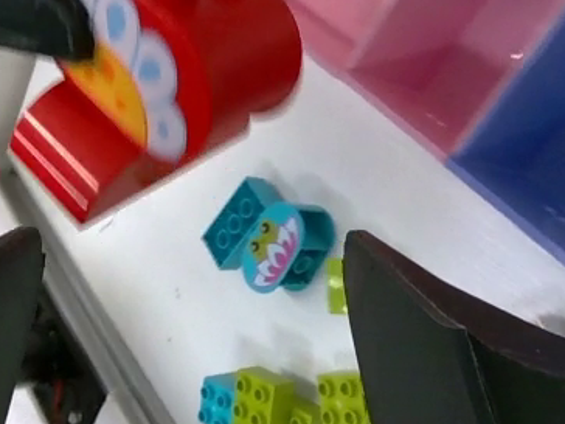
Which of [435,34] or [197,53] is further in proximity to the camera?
[435,34]

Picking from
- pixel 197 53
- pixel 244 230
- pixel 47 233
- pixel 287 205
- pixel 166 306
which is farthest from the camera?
pixel 47 233

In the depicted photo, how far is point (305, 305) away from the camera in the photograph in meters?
0.412

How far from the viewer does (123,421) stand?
0.535 metres

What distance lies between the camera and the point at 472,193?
1.110ft

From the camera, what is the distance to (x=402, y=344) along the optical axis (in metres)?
0.107

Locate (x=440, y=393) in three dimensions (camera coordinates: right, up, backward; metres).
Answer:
(0.022, -0.025, -0.090)

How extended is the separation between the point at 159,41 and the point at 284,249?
0.271 meters

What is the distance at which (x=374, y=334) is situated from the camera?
12.4 centimetres

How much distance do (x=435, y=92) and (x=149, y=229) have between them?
11.24 inches

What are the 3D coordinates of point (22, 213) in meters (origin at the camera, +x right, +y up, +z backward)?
(-0.314, -0.003, -0.709)

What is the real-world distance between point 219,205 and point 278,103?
33.5cm

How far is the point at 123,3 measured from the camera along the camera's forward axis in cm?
12.3

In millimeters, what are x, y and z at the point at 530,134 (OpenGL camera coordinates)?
(113, 36, -291)

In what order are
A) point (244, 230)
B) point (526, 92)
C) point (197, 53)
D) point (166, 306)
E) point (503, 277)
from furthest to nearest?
1. point (166, 306)
2. point (244, 230)
3. point (503, 277)
4. point (526, 92)
5. point (197, 53)

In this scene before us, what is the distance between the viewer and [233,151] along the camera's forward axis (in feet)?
1.528

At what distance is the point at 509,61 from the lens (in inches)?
12.77

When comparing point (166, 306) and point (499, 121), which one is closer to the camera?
point (499, 121)

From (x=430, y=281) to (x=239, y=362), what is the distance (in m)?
0.359

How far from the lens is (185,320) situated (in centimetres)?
49.5

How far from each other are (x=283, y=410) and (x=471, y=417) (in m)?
0.320

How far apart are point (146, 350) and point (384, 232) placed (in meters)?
0.259

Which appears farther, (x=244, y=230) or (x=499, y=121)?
(x=244, y=230)
